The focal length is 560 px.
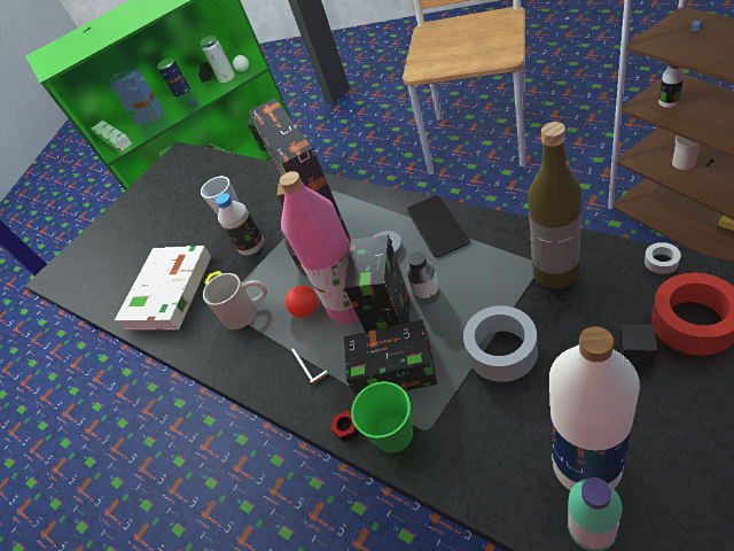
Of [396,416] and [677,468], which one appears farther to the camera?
[396,416]

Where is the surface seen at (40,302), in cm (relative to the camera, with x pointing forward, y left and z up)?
(253.5, 148.3, -12.3)

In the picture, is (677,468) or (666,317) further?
(666,317)

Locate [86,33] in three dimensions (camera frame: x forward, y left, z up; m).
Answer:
(1.797, 0.904, 0.778)

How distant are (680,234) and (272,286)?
1.43 meters

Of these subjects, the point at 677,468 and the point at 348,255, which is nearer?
the point at 677,468

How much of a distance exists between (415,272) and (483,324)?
14.1 cm

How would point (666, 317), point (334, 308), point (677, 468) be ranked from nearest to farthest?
point (677, 468)
point (666, 317)
point (334, 308)

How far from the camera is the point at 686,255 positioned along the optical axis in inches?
36.18

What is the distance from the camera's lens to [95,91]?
6.511ft

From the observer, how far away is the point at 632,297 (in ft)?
2.94

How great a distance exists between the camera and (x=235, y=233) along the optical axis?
45.49 inches

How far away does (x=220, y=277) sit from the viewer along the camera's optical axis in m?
1.06

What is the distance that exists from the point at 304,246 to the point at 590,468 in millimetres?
494

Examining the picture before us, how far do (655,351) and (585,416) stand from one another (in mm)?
297

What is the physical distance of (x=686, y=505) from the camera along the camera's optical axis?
0.69m

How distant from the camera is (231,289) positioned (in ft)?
3.59

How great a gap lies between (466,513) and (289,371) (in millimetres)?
385

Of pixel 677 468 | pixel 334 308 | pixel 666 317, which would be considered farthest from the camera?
pixel 334 308

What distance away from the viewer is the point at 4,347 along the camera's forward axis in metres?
2.41

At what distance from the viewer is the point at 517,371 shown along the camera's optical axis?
841 millimetres

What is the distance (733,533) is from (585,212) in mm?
1505

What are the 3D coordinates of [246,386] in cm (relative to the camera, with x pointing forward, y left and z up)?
(98.7, 21.4, -19.6)
